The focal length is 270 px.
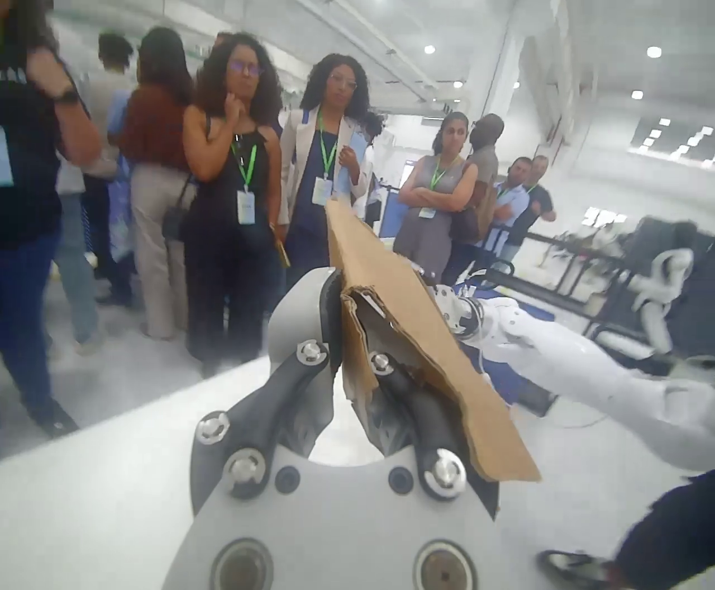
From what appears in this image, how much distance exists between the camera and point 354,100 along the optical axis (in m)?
1.385

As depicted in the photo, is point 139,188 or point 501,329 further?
point 139,188

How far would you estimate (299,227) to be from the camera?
4.920 feet

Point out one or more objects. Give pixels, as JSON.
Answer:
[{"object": "carton", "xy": [414, 334]}]

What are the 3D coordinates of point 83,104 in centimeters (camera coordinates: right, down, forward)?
(-69.8, -50.2, 63.5)

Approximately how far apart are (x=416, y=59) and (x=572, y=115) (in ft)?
11.474

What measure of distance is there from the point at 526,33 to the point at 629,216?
3.630 metres

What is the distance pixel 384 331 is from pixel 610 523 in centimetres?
189.4

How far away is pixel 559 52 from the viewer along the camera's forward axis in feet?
13.507

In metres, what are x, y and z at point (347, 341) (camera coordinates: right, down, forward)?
(0.000, 0.019, 0.110)

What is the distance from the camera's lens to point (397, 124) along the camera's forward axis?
6207 mm

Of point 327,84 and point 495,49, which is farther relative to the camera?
point 495,49

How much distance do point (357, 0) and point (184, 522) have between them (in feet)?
19.754

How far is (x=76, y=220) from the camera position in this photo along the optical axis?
45.50 inches

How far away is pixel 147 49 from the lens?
3.641ft

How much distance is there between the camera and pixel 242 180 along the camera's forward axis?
3.717 feet

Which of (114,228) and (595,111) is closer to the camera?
(114,228)

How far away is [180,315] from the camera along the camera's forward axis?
5.236 feet
